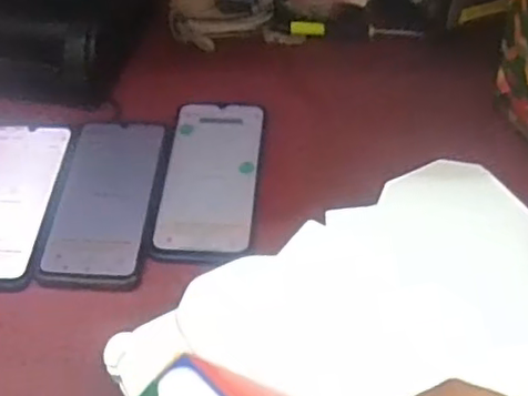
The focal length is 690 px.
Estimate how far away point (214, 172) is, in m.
0.557
